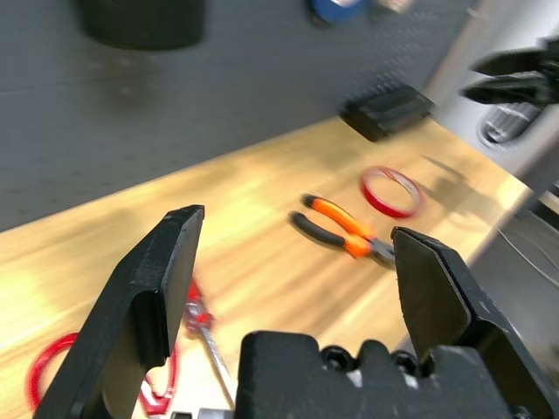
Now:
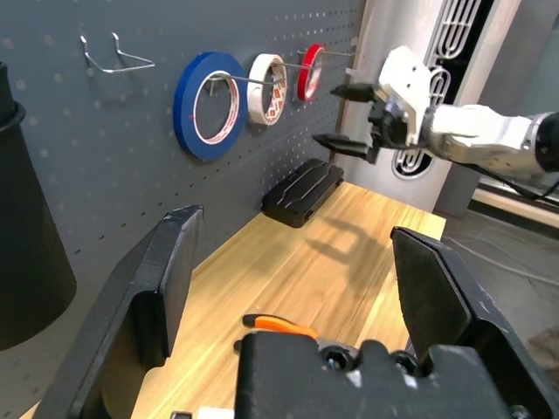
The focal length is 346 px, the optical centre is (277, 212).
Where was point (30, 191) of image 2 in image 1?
out of view
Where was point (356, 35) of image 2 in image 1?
out of view
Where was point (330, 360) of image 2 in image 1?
on the gripper
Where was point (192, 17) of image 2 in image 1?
out of view
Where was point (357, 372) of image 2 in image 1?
on the gripper
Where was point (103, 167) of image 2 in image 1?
out of view
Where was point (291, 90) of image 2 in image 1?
out of view
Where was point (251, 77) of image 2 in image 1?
out of view
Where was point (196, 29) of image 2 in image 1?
out of view
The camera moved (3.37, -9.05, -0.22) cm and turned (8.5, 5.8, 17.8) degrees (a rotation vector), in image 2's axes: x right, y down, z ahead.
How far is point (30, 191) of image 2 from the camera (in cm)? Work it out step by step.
In image 1: out of view, so can't triangulate
Depth: about 14.9 cm
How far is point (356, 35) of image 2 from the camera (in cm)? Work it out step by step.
In image 1: out of view, so can't triangulate
Depth: about 67.5 cm
